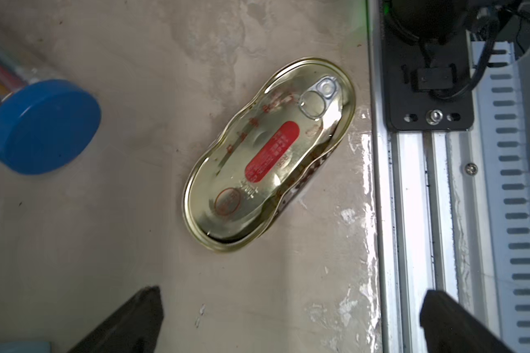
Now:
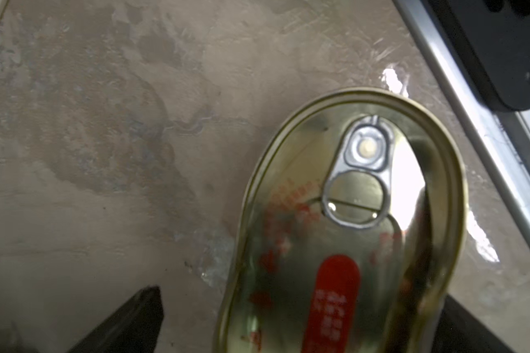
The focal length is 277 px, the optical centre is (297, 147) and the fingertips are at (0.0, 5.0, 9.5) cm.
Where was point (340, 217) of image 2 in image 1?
[303, 108]
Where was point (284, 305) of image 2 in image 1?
[262, 129]
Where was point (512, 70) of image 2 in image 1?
[400, 110]
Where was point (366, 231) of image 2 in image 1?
[310, 120]
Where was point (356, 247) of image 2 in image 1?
[303, 123]
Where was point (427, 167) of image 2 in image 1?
[345, 108]
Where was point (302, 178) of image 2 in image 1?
[297, 85]
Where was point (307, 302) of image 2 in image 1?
[272, 133]
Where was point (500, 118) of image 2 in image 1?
[389, 135]
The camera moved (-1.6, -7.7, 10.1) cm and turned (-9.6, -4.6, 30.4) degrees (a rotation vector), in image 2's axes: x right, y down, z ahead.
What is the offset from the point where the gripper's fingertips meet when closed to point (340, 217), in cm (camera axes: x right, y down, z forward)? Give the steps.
Same point in image 1: (303, 108)
Lens distortion: small
Corrected for the turn = (303, 108) rotated by (9.6, 4.6, -30.4) degrees = (291, 58)
Disparity in y = 58 - 217 = -159 px
Pixels from centre = 58 - 147 = -89 px
Depth = (focal length · move down - pixels from centre · move ahead) / disparity = (277 · (-7.7) - (-89) · 10.1) / (-159) = (-2132.9 - (-898.9)) / (-159) = -1234 / (-159) = 7.8 cm
Right of the camera ≈ 1.2 cm
Down from the camera ≈ 1.8 cm
From the fingertips = (right, down, depth) - fingertips = (1.2, 1.8, 7.8) - (0.0, 5.0, 9.5) = (1.2, -3.2, -1.7) cm
Would the fingertips close on that exact spot? no
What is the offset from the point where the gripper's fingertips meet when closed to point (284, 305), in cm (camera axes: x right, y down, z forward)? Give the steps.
Same point in image 1: (262, 129)
Lens distortion: small
Corrected for the turn = (262, 129) rotated by (9.6, 4.6, -30.4) degrees = (267, 99)
Disparity in y = 99 - 305 = -206 px
Pixels from centre = 99 - 147 = -48 px
Depth = (focal length · move down - pixels from centre · move ahead) / disparity = (277 · (-7.7) - (-48) · 10.1) / (-206) = (-2132.9 - (-484.8)) / (-206) = -1648.1 / (-206) = 8.0 cm
Right of the camera ≈ -0.4 cm
Down from the camera ≈ 4.3 cm
From the fingertips = (right, down, depth) - fingertips = (-0.4, 4.3, 8.0) - (0.0, 5.0, 9.5) = (-0.4, -0.7, -1.5) cm
Would the fingertips close on that exact spot? maybe
